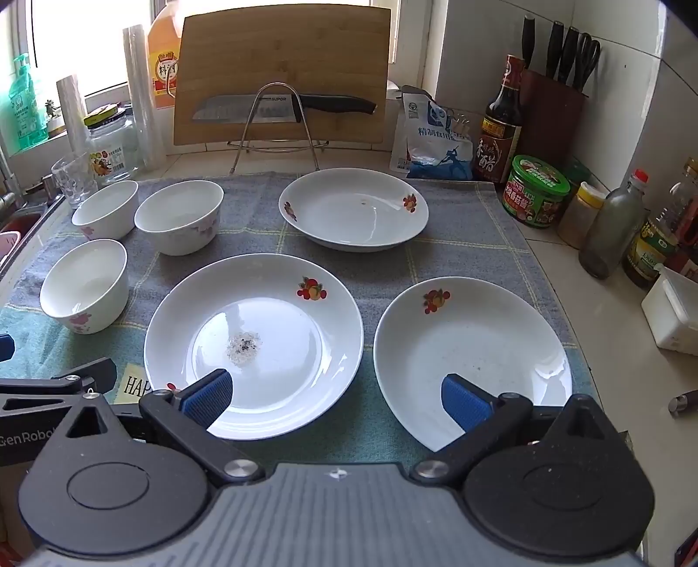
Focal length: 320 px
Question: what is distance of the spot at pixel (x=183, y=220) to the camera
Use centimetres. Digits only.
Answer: 38.1

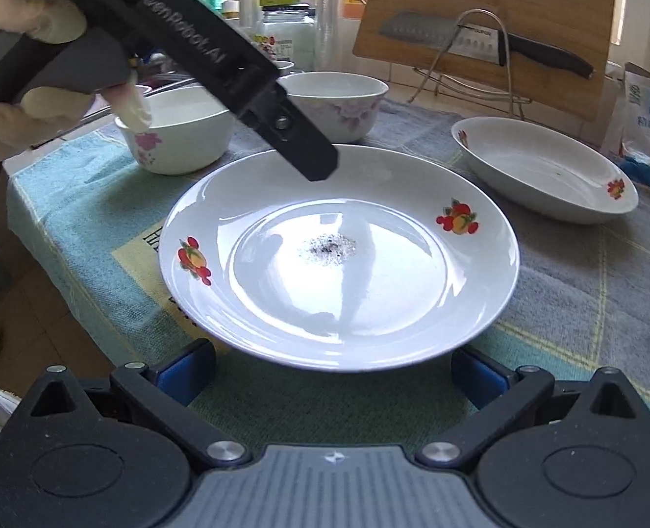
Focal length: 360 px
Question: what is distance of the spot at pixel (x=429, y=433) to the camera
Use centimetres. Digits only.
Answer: 12.5

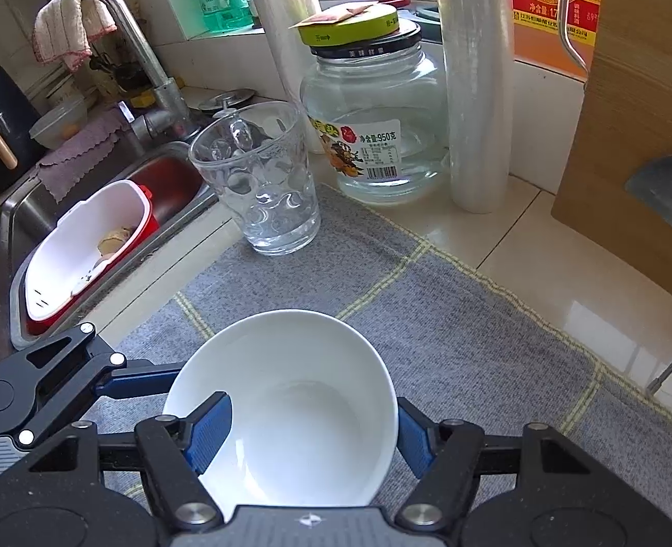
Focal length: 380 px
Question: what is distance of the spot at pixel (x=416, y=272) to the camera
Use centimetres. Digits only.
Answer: 25.6

